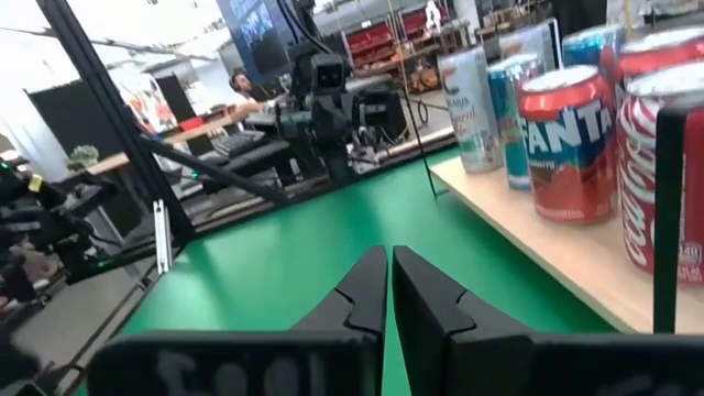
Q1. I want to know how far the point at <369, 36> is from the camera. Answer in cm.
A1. 375 cm.

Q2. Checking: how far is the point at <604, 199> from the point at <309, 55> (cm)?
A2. 49 cm.

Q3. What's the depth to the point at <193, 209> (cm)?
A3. 78 cm.

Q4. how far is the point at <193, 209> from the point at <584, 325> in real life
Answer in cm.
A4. 75 cm.

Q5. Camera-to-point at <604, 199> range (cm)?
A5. 30 cm.

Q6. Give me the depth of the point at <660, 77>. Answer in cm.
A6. 21 cm.

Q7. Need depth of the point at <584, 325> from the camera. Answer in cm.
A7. 27 cm.

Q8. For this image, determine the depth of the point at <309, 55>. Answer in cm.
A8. 60 cm.

